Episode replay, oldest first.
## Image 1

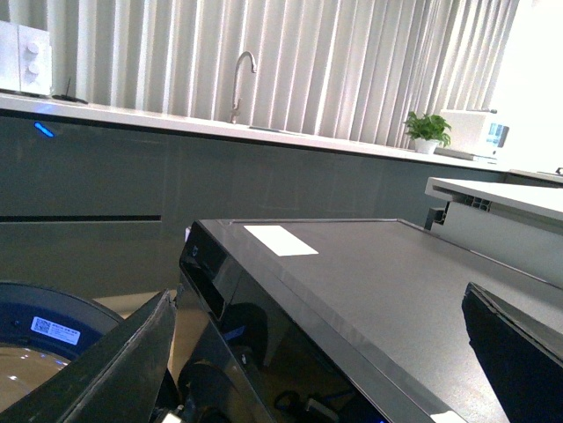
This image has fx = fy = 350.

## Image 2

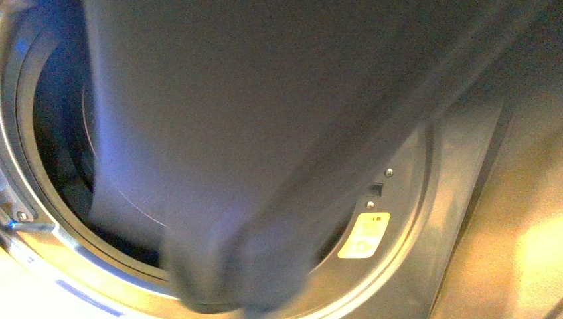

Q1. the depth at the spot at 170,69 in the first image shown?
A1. 1.774 meters

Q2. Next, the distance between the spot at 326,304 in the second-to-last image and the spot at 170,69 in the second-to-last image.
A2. 1.734 meters

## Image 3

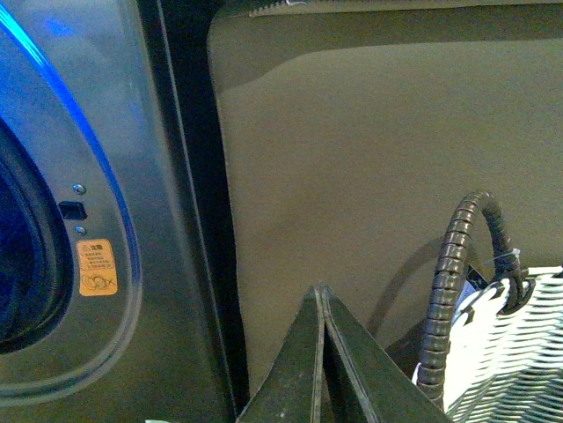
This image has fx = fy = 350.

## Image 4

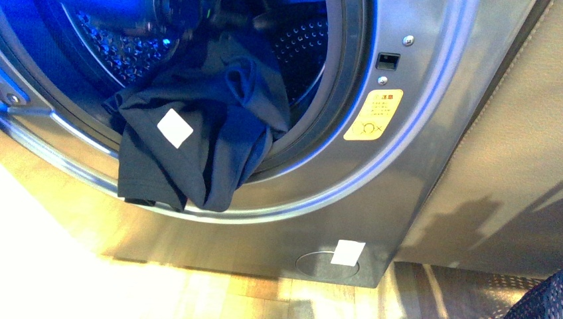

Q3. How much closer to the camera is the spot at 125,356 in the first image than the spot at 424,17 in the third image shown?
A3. 0.127 meters

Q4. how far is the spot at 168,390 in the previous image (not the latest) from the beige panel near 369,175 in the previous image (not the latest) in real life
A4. 0.306 meters

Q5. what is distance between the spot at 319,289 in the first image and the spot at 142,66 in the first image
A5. 1.673 meters

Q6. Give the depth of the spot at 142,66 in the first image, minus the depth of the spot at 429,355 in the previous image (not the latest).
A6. 1.537 meters

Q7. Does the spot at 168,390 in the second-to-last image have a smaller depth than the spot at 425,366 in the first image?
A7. No

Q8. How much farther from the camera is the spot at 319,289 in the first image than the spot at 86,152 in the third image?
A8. 0.174 meters

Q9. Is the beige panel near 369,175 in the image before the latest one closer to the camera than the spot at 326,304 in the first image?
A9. Yes

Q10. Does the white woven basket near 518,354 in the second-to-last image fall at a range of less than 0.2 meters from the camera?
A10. No

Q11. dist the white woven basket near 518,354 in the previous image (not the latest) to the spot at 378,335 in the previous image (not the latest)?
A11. 0.131 meters

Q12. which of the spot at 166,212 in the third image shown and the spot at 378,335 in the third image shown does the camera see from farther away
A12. The spot at 378,335 in the third image shown

